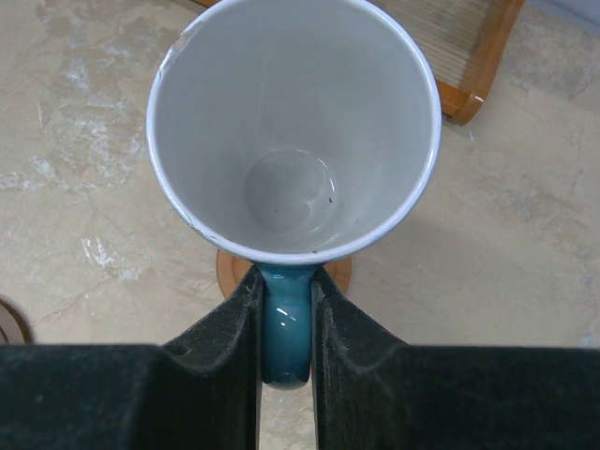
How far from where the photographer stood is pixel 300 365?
0.117 m

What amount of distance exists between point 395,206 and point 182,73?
7.1cm

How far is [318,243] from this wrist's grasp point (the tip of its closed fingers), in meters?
0.020

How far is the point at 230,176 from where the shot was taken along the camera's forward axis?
0.162m

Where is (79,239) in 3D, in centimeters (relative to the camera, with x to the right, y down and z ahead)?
(-14.6, 1.0, 26.4)

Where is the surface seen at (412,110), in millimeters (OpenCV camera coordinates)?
(33, -34, 121)

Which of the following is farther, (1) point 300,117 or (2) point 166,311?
(2) point 166,311

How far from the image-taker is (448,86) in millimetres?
297

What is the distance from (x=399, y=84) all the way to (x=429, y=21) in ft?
0.847

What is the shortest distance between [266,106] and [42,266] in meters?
0.198

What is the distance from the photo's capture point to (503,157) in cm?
31.6

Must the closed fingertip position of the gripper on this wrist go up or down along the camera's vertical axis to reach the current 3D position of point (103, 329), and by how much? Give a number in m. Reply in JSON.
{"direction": "down", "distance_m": 0.049}

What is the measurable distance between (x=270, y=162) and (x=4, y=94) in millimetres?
229

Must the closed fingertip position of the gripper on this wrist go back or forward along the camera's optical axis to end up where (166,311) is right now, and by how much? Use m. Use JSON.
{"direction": "forward", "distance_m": 0.111}

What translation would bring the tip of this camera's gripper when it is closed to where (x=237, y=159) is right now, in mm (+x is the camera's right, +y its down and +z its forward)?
(-21, -44, 17)

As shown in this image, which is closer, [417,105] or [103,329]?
[417,105]

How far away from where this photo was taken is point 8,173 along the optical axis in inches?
10.59

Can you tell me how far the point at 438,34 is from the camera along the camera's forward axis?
0.334m

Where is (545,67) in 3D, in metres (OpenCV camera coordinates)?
(0.203, -0.131, 0.341)

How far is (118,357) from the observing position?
0.110 ft

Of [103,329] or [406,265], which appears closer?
[103,329]

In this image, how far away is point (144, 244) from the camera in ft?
0.882

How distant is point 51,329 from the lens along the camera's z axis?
250 mm

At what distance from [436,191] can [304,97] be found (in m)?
0.180

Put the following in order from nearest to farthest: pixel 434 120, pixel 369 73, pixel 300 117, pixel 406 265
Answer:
pixel 434 120
pixel 369 73
pixel 300 117
pixel 406 265

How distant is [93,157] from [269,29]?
20.3 cm

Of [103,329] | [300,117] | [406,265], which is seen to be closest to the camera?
[300,117]
